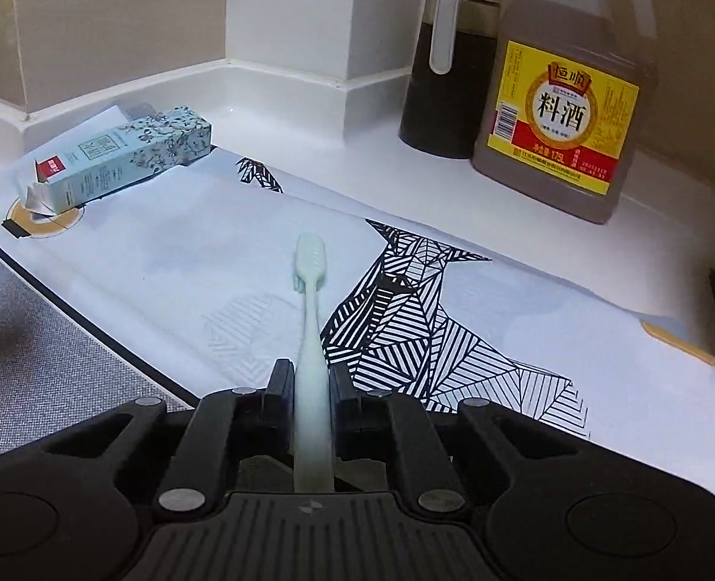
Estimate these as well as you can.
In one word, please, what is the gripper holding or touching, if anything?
Toothbrush

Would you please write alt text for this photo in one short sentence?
A black gripper holds a pale green toothbrush over a white cloth printed with a geometric animal design.

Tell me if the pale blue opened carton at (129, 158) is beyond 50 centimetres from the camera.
no

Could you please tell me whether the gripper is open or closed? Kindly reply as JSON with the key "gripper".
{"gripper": "closed"}

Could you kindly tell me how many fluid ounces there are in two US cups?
16 US fluid ounces

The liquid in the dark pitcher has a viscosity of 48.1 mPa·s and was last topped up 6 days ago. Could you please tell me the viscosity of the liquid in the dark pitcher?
48.1 mPa·s

